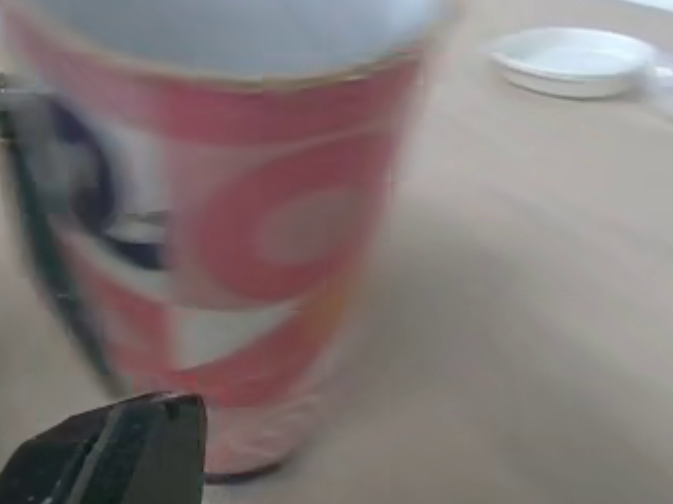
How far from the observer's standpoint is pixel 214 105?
111 millimetres

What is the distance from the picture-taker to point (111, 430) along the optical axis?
0.07 metres

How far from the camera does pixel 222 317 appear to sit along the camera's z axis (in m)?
0.15

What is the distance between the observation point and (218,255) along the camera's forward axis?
13.6 cm

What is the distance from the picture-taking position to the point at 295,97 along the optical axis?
112 mm

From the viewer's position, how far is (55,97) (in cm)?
12.2

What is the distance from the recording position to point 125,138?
0.12 metres

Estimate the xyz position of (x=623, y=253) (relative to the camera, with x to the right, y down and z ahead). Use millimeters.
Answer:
(117, 0, 316)

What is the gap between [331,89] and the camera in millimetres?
113

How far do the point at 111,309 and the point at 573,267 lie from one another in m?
0.20

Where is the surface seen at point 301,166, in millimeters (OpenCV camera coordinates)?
(-5, -13, 124)

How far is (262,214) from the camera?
130 mm

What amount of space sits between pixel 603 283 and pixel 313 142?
205mm

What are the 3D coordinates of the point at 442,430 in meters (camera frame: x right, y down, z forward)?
(0.030, 0.051, 0.221)
